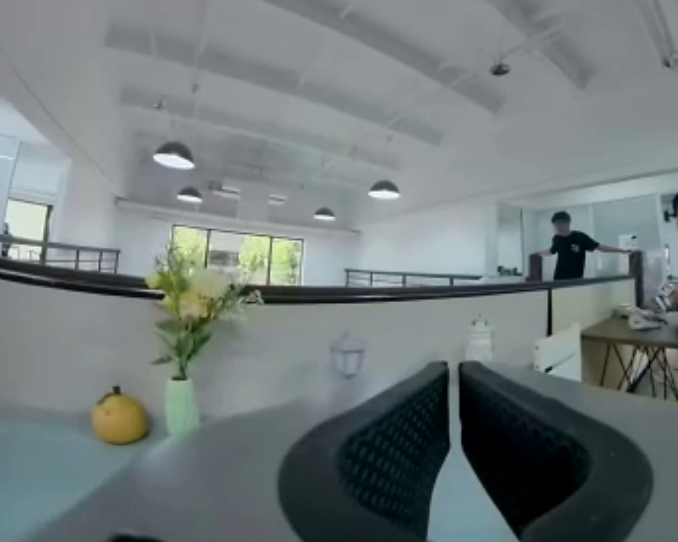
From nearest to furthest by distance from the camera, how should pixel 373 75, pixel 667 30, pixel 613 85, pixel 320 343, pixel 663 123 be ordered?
pixel 320 343 → pixel 667 30 → pixel 663 123 → pixel 613 85 → pixel 373 75

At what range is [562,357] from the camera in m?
0.885

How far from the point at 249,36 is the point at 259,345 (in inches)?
158.05

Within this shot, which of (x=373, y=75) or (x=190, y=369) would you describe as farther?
(x=373, y=75)

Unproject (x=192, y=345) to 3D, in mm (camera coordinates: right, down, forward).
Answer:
(-246, 126, 515)

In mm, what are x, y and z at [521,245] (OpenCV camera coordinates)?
(3103, -369, 4484)

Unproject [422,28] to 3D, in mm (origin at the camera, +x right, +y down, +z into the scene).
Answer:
(749, -2706, 2587)

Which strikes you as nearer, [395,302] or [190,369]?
[190,369]

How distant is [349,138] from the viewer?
17.977ft

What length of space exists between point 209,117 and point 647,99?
21.123 feet

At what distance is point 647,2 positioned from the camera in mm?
926

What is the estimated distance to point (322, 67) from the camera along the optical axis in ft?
12.015

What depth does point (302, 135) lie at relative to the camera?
17.656ft

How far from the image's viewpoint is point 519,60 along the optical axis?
2.567 meters

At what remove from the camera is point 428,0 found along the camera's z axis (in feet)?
7.058

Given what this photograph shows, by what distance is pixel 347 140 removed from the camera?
554.9 cm

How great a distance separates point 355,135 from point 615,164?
4400 millimetres

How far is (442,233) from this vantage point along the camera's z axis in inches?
204.10

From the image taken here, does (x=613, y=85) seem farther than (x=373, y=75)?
No

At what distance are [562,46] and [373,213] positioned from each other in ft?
15.174

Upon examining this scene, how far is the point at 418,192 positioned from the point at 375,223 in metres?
1.129

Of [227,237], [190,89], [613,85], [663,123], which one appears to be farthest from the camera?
[227,237]

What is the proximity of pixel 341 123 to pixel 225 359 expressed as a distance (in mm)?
5044
